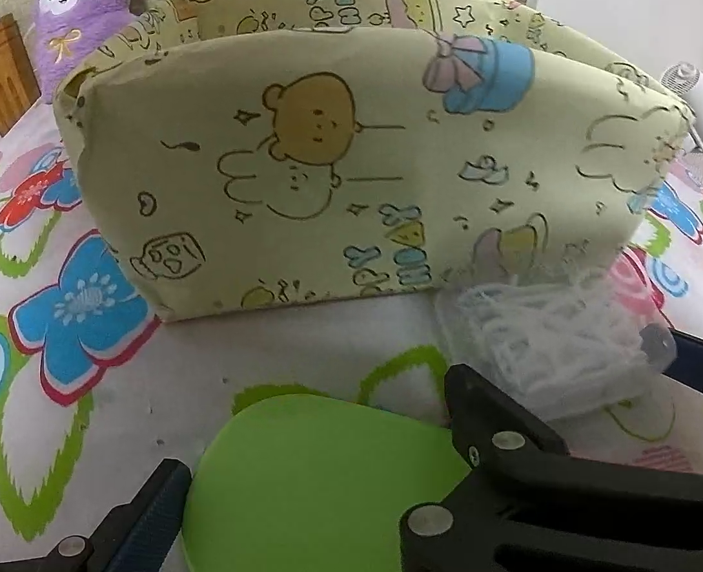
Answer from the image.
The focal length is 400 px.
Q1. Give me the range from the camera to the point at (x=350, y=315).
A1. 14.3cm

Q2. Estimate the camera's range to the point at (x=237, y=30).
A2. 17.8cm

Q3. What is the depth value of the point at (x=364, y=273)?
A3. 13.3cm

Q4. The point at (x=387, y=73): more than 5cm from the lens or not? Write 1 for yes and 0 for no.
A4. 1

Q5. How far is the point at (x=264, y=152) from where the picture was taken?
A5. 8.7cm

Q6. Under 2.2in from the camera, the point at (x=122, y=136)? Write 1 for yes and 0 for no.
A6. 0

